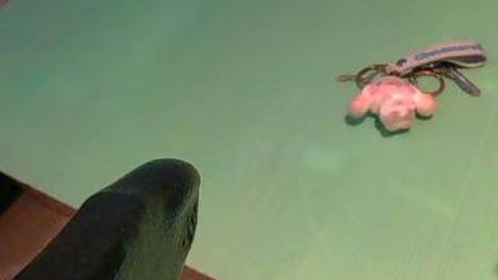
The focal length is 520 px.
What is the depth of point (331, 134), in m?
0.328
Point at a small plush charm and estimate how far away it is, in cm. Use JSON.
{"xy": [394, 98], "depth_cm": 32.2}
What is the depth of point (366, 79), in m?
0.352
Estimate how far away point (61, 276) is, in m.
0.062
